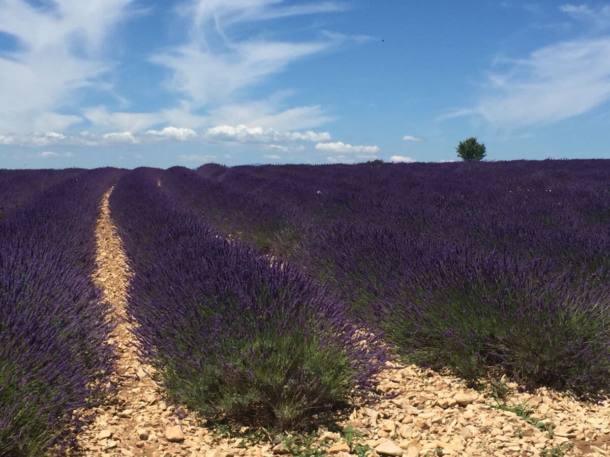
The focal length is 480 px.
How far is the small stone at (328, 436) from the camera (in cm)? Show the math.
Endpoints: (320, 436), (340, 436)
True span ≈ 8.9 cm
Span in pixels = 340 − 320 = 20 px
Distance from the camera = focal length × true span ÷ span in pixels = 480 × 8.9 ÷ 20 = 213.6 cm
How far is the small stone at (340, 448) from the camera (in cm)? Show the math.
Endpoints: (328, 450), (349, 448)
True span ≈ 9.3 cm
Span in pixels = √((349 − 328)² + (450 − 448)²) = 21 px
Distance from the camera = focal length × true span ÷ span in pixels = 480 × 9.3 ÷ 21 = 212.6 cm
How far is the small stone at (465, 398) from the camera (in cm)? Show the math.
Endpoints: (453, 399), (474, 399)
True span ≈ 10.4 cm
Span in pixels = 474 − 453 = 21 px
Distance from the camera = focal length × true span ÷ span in pixels = 480 × 10.4 ÷ 21 = 237.7 cm
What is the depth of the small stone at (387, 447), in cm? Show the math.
Endpoints: (375, 448), (403, 452)
True span ≈ 11.9 cm
Span in pixels = √((403 − 375)² + (452 − 448)²) = 28 px
Distance from the camera = focal length × true span ÷ span in pixels = 480 × 11.9 ÷ 28 = 204.0 cm
